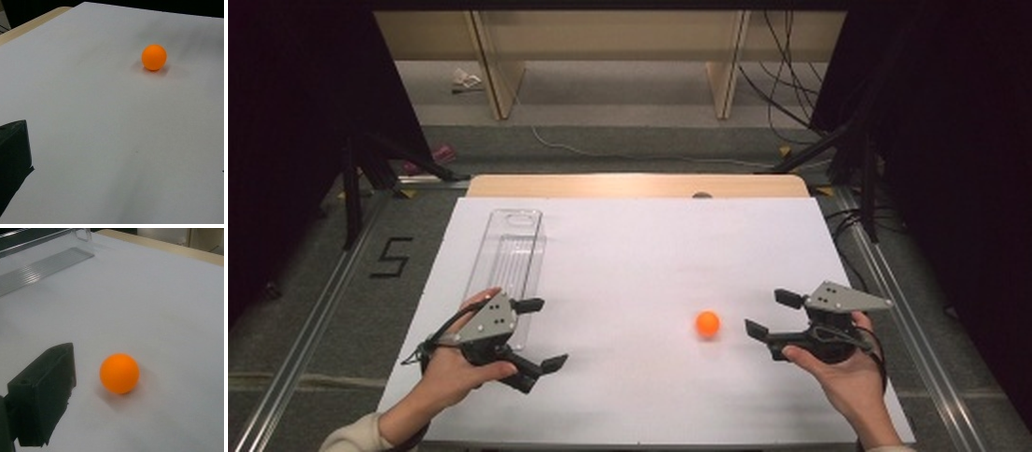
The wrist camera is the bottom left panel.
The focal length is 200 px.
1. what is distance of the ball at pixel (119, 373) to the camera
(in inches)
7.5 inches
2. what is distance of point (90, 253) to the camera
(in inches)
19.0 inches
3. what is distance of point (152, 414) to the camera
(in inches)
7.6 inches
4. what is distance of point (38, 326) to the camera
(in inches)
12.6 inches
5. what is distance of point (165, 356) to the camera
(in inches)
9.5 inches
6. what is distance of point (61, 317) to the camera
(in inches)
13.1 inches
